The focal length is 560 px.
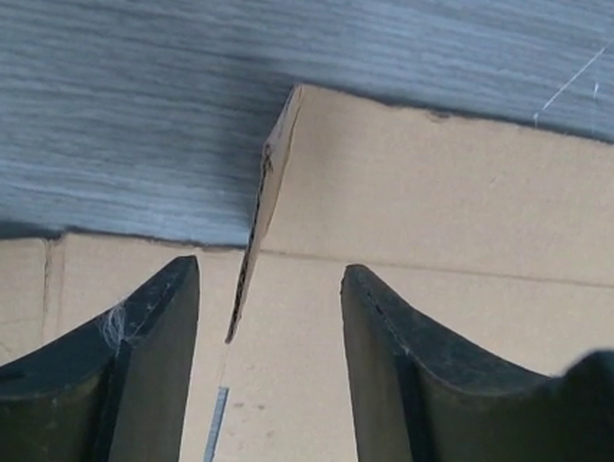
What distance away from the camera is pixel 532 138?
200 millimetres

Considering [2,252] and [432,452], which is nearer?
[432,452]

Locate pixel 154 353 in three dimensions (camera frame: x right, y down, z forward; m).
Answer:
(-0.027, 0.022, 0.099)

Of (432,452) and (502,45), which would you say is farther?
(502,45)

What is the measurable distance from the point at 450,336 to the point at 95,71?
123mm

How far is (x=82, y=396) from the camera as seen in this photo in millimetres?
63

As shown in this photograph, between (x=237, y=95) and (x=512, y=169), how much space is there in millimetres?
102

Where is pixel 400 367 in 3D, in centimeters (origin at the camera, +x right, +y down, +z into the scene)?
(1.3, 2.0, 8.3)

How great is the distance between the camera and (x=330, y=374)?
8.96 inches

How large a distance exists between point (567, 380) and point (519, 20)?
0.548 ft

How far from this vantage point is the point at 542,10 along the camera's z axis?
0.597 ft

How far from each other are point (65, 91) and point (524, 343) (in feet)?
0.673

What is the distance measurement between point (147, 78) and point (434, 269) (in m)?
0.126

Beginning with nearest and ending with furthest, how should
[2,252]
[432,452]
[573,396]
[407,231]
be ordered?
[573,396] → [432,452] → [2,252] → [407,231]

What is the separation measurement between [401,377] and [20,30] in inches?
5.39

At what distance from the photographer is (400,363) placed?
8.4 centimetres

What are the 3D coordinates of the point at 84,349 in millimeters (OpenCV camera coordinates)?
(-35, 18, 86)

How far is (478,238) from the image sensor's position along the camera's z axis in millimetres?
216

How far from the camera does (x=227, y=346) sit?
210 millimetres

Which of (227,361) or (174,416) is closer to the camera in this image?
(174,416)

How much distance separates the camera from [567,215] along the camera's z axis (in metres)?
0.220

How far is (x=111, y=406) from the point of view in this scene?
0.241ft

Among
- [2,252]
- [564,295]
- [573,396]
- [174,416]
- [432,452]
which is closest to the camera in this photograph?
[573,396]
